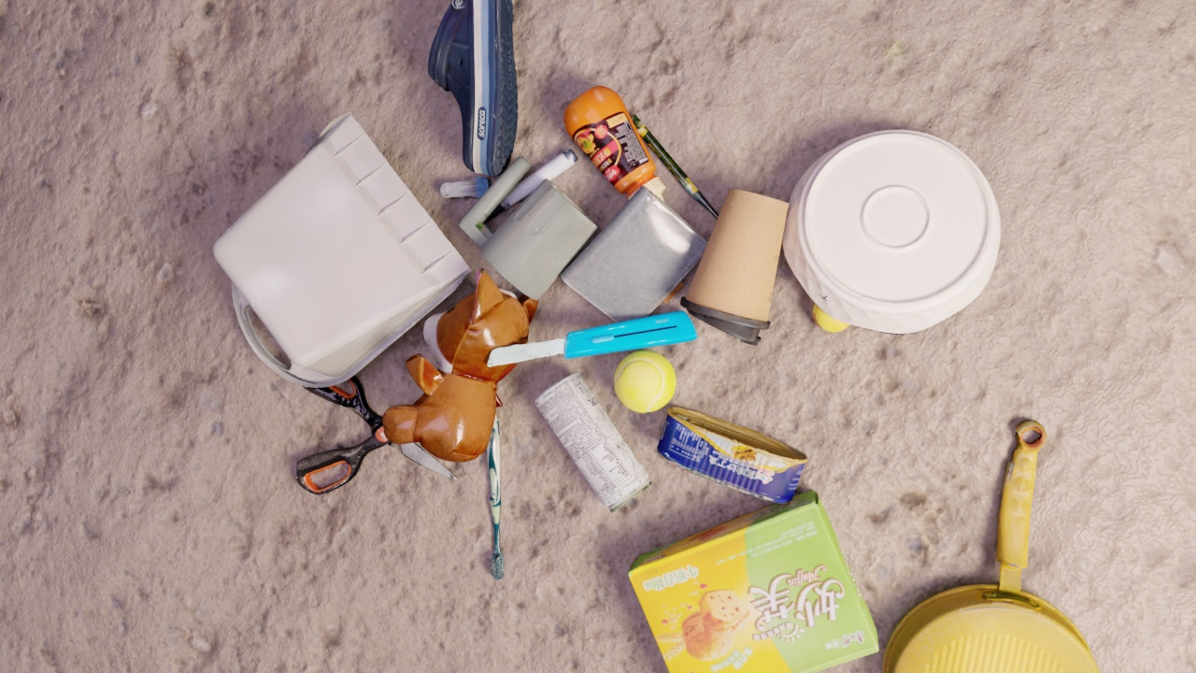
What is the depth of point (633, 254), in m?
0.880
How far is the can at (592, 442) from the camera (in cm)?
91.4
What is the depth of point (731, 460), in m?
0.851
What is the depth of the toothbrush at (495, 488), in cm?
96.3
